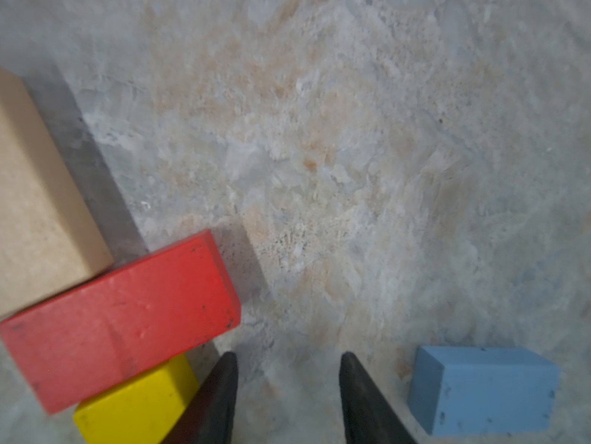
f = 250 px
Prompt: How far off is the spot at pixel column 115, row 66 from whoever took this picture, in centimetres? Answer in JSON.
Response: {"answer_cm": 7.9}

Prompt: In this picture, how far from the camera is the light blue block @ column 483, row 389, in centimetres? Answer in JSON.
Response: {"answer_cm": 10.6}

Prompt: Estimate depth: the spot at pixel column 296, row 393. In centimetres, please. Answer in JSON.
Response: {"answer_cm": 10.5}

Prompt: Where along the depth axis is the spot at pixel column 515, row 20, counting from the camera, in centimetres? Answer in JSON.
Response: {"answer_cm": 10.7}

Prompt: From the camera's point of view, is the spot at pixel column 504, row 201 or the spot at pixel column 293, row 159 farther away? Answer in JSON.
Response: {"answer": "spot at pixel column 504, row 201"}

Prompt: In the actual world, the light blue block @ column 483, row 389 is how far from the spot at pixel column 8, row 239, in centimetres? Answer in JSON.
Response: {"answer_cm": 17.1}

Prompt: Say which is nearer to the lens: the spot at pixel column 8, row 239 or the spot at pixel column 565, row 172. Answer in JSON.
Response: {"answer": "spot at pixel column 8, row 239"}

